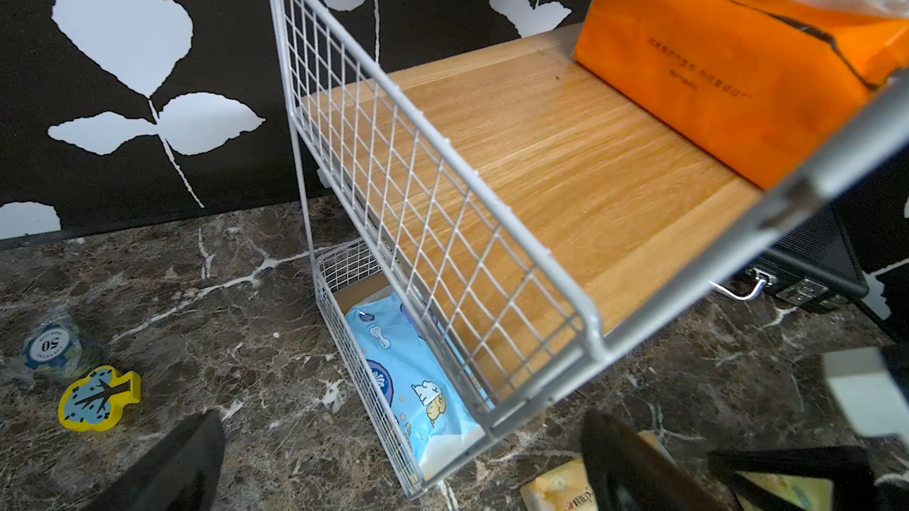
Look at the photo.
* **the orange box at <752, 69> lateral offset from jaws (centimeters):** right 17.4
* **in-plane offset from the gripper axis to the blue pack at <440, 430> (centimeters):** right 2.6 and down 18.1
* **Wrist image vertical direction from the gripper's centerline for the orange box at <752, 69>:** up
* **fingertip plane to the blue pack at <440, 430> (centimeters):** 12.7
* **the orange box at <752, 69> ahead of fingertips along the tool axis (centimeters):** 13.2
